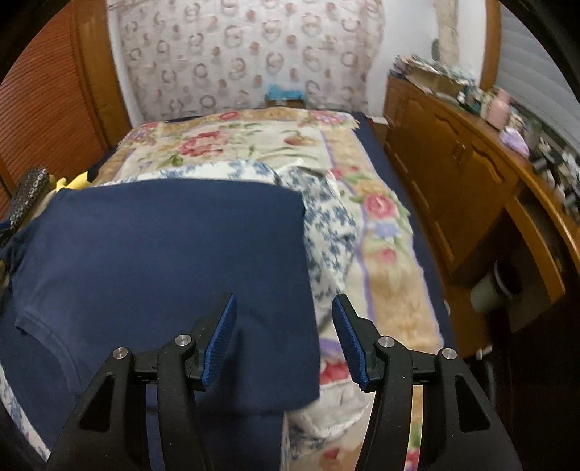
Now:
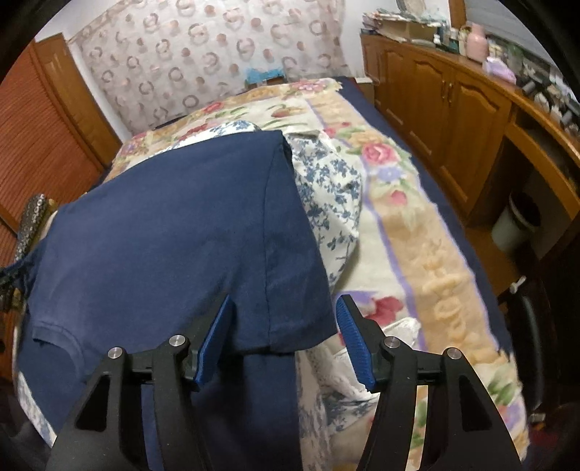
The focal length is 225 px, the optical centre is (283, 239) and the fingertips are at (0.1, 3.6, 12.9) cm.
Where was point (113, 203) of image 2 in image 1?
[118, 210]
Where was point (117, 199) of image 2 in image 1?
[123, 208]
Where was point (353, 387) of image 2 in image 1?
[314, 425]
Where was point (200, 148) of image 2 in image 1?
[217, 186]
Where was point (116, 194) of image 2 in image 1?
[122, 202]
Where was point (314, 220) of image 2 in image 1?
[307, 273]
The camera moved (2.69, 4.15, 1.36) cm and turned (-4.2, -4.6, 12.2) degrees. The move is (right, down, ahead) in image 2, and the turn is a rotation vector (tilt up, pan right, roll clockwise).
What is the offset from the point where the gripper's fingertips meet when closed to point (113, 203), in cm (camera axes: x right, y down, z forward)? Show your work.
In image 1: (118, 210)
Lens distortion: too large to triangulate
Estimated depth ~ 22.7 cm
Right of the camera ~ -22.2 cm
Down from the camera ~ -4.8 cm
From the fingertips = (right, down, depth) - fingertips = (-22.2, -4.8, 22.7) - (0.1, 3.6, 12.9) = (-22.3, -8.4, 9.8) cm
Between the fingers? no
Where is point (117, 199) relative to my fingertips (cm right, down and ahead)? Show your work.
In image 1: (123, 208)
Lens distortion: too large to triangulate
Estimated depth ~ 22.7 cm
Right of the camera ~ -21.3 cm
Down from the camera ~ -5.2 cm
From the fingertips = (right, down, depth) - fingertips = (-21.3, -5.2, 22.7) - (0.1, 3.6, 12.9) = (-21.4, -8.8, 9.8) cm
Between the fingers? no
